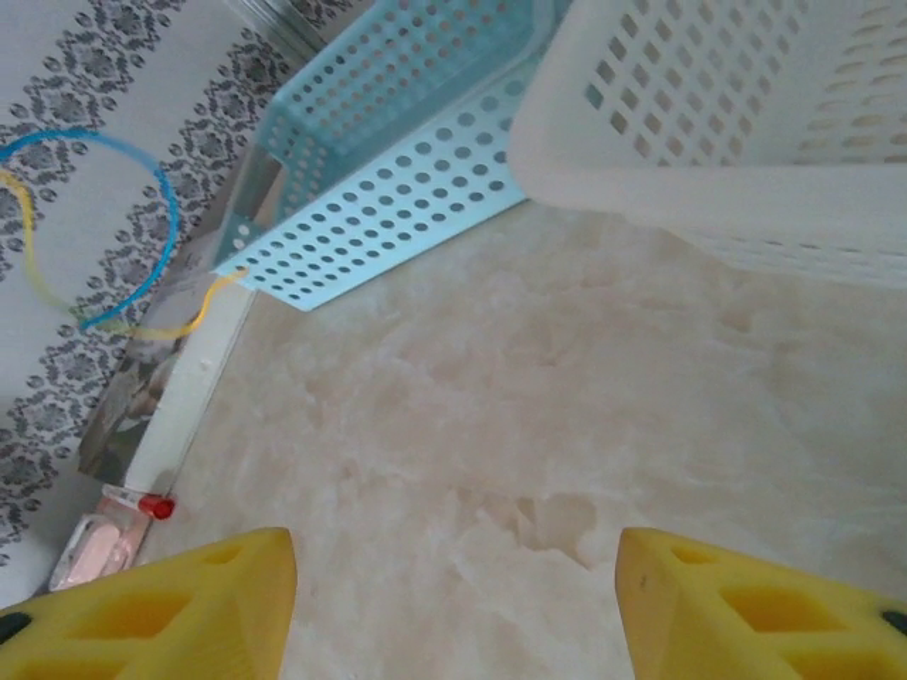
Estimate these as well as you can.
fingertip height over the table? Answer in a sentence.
The tips are 13.3 centimeters up.
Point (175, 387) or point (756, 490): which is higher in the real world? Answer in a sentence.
Point (175, 387) is higher.
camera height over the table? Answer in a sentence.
The camera is at 20.9 centimeters.
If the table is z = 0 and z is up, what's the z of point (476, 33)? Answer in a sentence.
Its height is 2.0 centimeters.
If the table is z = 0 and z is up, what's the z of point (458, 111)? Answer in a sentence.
Its height is 7.7 centimeters.
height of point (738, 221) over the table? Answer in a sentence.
It's 10.2 centimeters up.
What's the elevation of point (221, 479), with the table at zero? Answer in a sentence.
It's 0.0 centimeters up.
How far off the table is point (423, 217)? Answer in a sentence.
Its height is 3.0 centimeters.
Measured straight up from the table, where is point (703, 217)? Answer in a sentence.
It's 10.2 centimeters up.
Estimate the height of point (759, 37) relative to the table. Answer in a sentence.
It's 3.9 centimeters up.
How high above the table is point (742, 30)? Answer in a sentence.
Its height is 4.8 centimeters.
